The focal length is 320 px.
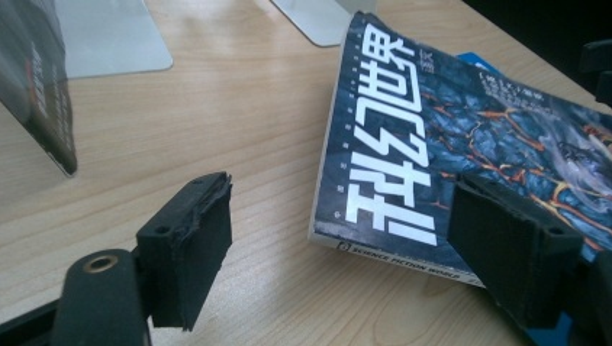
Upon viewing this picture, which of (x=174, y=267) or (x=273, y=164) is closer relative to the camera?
(x=174, y=267)

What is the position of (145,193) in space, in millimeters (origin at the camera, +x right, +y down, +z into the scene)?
(-84, 11, 165)

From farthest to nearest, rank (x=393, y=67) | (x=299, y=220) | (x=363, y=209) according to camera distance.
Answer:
1. (x=393, y=67)
2. (x=299, y=220)
3. (x=363, y=209)

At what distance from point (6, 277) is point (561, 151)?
30.7 centimetres

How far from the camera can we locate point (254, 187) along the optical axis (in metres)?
0.186

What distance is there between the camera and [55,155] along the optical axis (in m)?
0.146

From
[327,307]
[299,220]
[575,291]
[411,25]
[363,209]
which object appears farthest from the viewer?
[411,25]

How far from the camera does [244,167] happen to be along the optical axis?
0.193m

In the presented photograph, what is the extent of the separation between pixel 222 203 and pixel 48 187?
12.0 centimetres

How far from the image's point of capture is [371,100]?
0.181 metres

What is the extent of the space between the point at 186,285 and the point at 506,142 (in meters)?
0.200

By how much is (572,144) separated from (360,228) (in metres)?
0.190

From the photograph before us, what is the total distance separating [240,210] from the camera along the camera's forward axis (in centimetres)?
17.5

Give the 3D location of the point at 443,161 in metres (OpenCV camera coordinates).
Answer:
(0.072, -0.006, 0.166)

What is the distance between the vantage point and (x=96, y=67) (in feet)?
0.675

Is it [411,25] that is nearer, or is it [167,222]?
[167,222]

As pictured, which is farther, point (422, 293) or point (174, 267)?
point (422, 293)

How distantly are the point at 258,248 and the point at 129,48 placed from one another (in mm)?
175

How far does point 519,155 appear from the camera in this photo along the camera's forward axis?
0.188 m

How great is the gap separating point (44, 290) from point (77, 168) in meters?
0.062

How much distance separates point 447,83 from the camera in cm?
22.0

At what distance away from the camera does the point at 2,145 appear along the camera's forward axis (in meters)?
0.159

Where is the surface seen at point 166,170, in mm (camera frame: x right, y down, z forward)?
(-79, -2, 177)
